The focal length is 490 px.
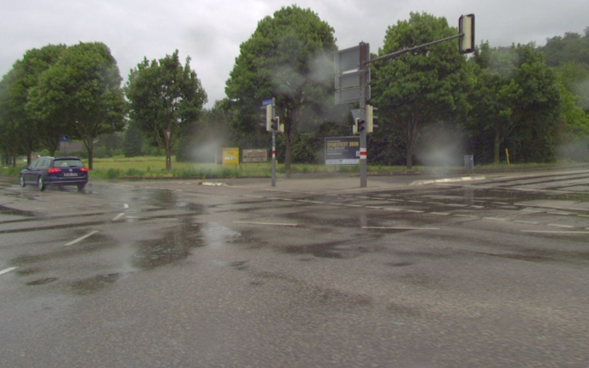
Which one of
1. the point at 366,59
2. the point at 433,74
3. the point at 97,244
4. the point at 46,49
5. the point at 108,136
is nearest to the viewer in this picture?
the point at 366,59

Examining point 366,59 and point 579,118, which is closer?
point 366,59

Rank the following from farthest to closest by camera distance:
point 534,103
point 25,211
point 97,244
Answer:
point 97,244 → point 534,103 → point 25,211

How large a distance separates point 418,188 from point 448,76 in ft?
58.8

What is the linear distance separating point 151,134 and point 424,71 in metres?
21.9

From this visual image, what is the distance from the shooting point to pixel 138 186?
26.9 m

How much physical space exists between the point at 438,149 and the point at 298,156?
21.3 metres

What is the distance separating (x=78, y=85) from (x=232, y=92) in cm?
1562

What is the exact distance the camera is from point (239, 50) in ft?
120

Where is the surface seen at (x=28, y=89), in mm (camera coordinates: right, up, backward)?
(-25623, 9002, -49109)

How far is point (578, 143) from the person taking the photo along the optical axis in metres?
45.5

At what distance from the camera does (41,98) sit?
41.2 meters

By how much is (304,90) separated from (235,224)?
23.5 m

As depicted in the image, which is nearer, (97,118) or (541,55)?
(541,55)

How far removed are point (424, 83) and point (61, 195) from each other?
23042 millimetres

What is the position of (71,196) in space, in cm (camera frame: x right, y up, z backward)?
(-873, -43, -2012)

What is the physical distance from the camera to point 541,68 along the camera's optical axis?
1498 inches

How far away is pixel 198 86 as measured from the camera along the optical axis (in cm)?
3819

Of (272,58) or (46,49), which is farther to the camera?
(46,49)

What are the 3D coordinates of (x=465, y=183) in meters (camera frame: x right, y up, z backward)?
(7.98, 0.01, -22.42)

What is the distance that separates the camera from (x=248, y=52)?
35.2 meters

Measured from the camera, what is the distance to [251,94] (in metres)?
33.4

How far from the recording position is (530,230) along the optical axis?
911 centimetres
